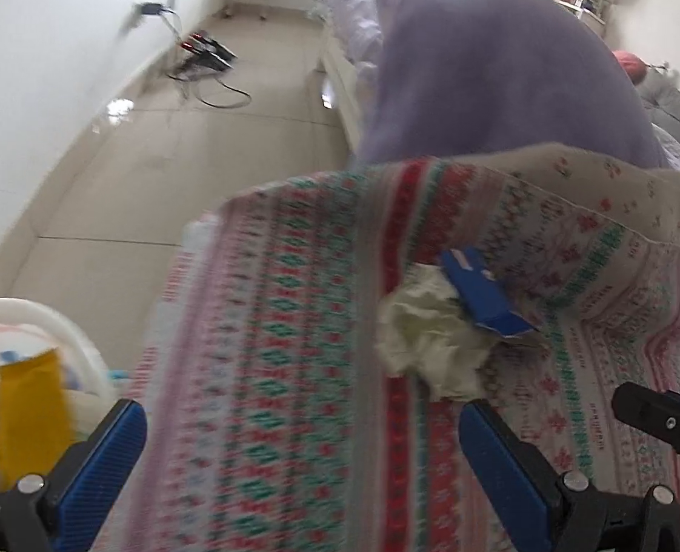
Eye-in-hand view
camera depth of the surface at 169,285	20.4 centimeters.
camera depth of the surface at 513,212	21.4 centimeters.
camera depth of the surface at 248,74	130.4 centimeters.
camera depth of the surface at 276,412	17.3 centimeters.
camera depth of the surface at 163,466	13.9 centimeters.
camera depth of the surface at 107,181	71.5 centimeters.
